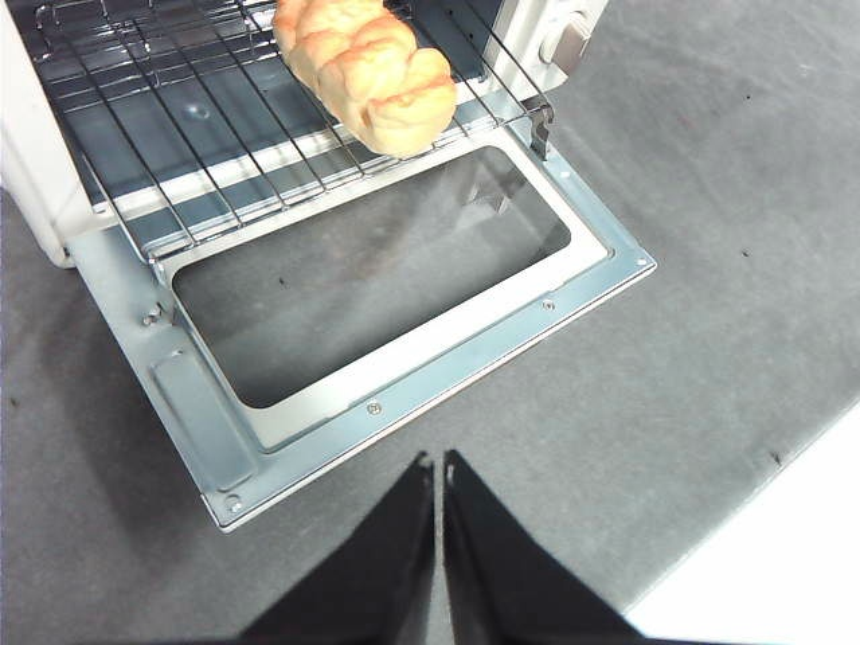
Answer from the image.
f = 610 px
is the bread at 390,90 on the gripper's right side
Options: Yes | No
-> No
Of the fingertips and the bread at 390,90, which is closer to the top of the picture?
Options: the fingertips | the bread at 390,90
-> the bread at 390,90
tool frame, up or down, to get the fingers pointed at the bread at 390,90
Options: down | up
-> up
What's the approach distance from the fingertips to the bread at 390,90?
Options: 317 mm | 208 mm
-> 208 mm
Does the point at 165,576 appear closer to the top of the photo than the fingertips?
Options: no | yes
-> no
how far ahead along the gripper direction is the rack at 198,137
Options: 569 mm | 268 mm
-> 268 mm
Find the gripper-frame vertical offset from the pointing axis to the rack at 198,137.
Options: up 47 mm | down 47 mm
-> up 47 mm
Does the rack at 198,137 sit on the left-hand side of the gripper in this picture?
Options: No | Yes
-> Yes
